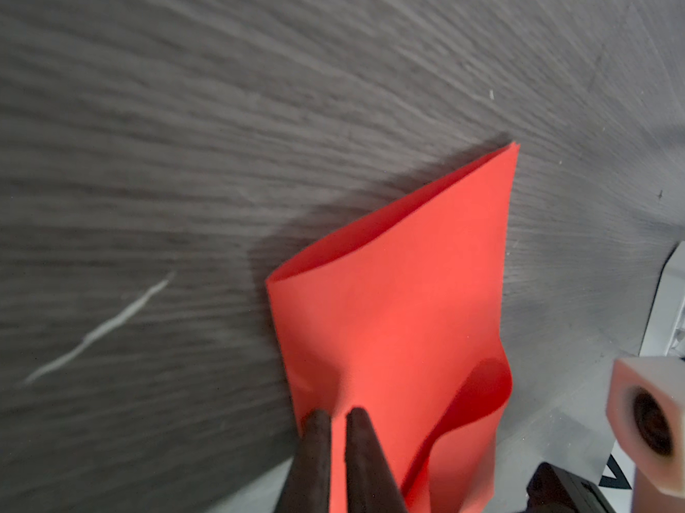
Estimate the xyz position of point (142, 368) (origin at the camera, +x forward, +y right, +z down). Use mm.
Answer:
(64, -37, 19)

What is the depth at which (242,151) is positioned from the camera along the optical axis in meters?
0.063

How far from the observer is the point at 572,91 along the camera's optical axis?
13.7 cm

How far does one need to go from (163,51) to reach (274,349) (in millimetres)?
60

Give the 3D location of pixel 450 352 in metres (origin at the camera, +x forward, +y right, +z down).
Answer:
(0.130, 0.039, 0.033)

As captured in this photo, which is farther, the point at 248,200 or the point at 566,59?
the point at 566,59

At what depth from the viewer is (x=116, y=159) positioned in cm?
5.1

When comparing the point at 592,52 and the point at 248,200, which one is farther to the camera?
the point at 592,52

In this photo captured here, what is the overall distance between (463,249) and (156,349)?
0.091 metres

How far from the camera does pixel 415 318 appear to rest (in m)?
0.109

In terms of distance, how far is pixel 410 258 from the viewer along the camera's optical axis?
98mm

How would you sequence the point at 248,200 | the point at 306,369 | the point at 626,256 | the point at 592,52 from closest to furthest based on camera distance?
1. the point at 248,200
2. the point at 306,369
3. the point at 592,52
4. the point at 626,256

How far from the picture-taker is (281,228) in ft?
0.239

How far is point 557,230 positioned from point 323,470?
6.01 inches

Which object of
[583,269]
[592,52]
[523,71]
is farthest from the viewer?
[583,269]

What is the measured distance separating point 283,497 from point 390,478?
21mm

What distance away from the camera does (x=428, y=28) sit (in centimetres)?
8.1

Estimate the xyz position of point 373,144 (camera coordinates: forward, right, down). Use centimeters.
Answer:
(8.1, 0.7, -2.5)

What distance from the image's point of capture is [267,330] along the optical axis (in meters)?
0.079

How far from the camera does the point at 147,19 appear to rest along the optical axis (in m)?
0.048

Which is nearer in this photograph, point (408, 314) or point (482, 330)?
point (408, 314)

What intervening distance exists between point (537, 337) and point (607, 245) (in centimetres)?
9.0

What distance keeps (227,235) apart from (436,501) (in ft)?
0.446
